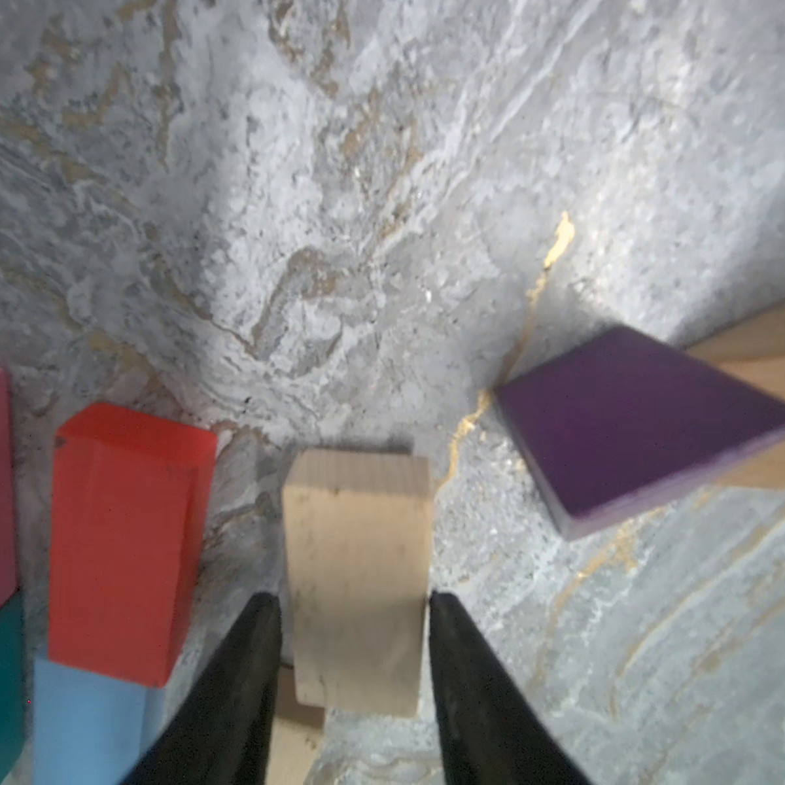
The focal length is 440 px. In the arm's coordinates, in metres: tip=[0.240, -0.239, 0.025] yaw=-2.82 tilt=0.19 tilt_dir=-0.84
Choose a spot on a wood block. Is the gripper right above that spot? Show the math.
Wood block: pixel (359, 513)
Going straight down, the gripper lands at: (356, 619)
Gap right in the picture ≈ 0.001 m
Gap up in the picture ≈ 0.029 m
Picture right, in the arm's axes = (cos(yaw), sin(yaw)) = (cos(-2.82), sin(-2.82)) = (-0.949, -0.316)
Picture up, in the arm's axes = (-sin(yaw), cos(yaw)) = (0.316, -0.949)
Move = gap right × picture right + gap up × picture up = 0.001 × (-0.949, -0.316) + 0.029 × (0.316, -0.949) = (0.008, -0.028) m
Target = tip + move = (0.240, -0.239) + (0.008, -0.028) = (0.248, -0.267) m
Length of the move = √(0.008² + (-0.028)²) = 0.029 m
Lined up (within 0.02 m)? 0.029 ≥ 0.02, so no
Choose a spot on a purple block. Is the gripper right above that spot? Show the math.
Purple block: pixel (629, 420)
Going straight down, the gripper lands at: (356, 619)
Gap right in the picture ≈ 0.043 m
Gap up in the picture ≈ 0.050 m
Picture right, in the arm's axes = (cos(yaw), sin(yaw)) = (cos(-2.82), sin(-2.82)) = (-0.949, -0.316)
Picture up, in the arm's axes = (-sin(yaw), cos(yaw)) = (0.316, -0.949)
Move = gap right × picture right + gap up × picture up = 0.043 × (-0.949, -0.316) + 0.050 × (0.316, -0.949) = (-0.025, -0.061) m
Target = tip + move = (0.240, -0.239) + (-0.025, -0.061) = (0.215, -0.300) m
Length of the move = √((-0.025)² + (-0.061)²) = 0.066 m
Lined up (within 0.02 m)? 0.066 ≥ 0.02, so no
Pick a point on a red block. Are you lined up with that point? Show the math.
Red block: pixel (132, 475)
Going straight down, the gripper lands at: (356, 619)
Gap right in the picture ≈ -0.045 m
Gap up in the picture ≈ 0.032 m
Picture right, in the arm's axes = (cos(yaw), sin(yaw)) = (cos(-2.82), sin(-2.82)) = (-0.949, -0.316)
Picture up, in the arm's axes = (-sin(yaw), cos(yaw)) = (0.316, -0.949)
Move = gap right × picture right + gap up × picture up = -0.045 × (-0.949, -0.316) + 0.032 × (0.316, -0.949) = (0.053, -0.016) m
Target = tip + move = (0.240, -0.239) + (0.053, -0.016) = (0.293, -0.255) m
Length of the move = √(0.053² + (-0.016)²) = 0.055 m
Lined up (within 0.02 m)? 0.055 ≥ 0.02, so no
